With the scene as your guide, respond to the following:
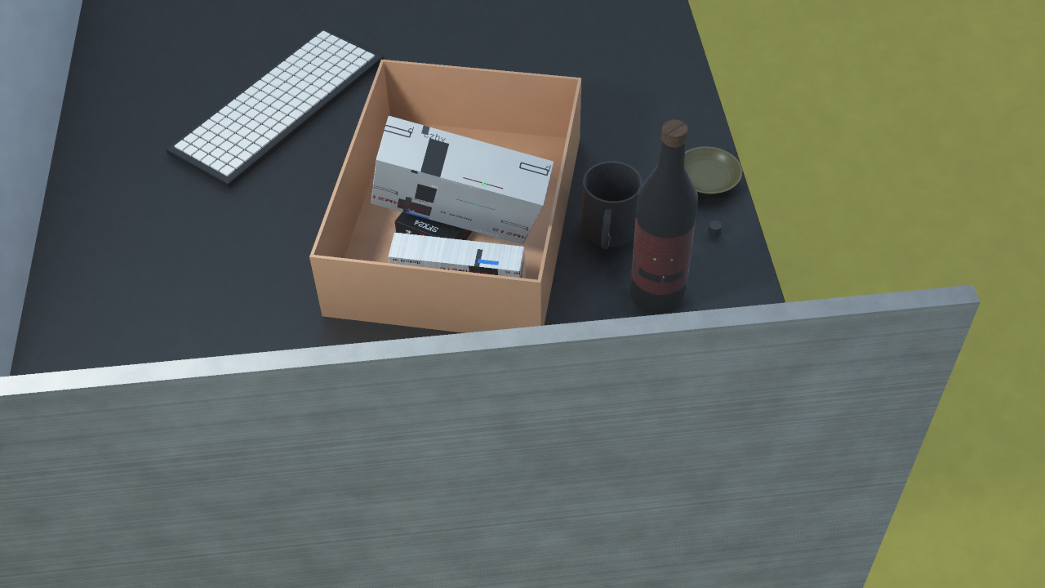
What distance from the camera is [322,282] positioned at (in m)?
1.642

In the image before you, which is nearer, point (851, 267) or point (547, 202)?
point (547, 202)

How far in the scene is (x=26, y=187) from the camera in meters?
1.777

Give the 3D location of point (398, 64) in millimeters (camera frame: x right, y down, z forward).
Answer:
(-184, -340, 1858)

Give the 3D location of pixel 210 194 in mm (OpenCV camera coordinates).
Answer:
(-462, -147, 1851)

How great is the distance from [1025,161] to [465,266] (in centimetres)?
187.4

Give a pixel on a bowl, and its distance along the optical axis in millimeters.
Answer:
[712,170], 1864 millimeters

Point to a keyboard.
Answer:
[274, 108]

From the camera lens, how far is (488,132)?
1.926 metres

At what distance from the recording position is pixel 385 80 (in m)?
1.885

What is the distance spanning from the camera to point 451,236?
1.746m

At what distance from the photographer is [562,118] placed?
1.887 metres

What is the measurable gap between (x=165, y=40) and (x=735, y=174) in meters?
0.975

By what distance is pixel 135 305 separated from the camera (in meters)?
1.714

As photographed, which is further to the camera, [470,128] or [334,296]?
[470,128]

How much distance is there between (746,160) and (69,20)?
1581mm

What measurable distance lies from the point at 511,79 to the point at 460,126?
0.132 metres

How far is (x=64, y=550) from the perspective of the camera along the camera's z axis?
1250 mm
